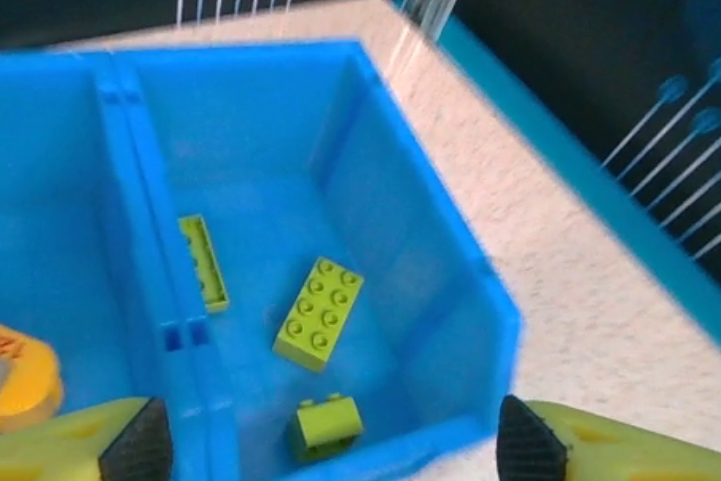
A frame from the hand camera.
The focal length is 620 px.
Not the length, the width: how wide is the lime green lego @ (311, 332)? The lime green lego @ (311, 332): about 3.2 cm.
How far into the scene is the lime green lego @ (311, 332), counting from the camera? 35.8 cm or so.
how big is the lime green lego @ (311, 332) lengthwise Probably 6.5 cm.
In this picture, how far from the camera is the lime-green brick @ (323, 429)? Around 31.2 cm.
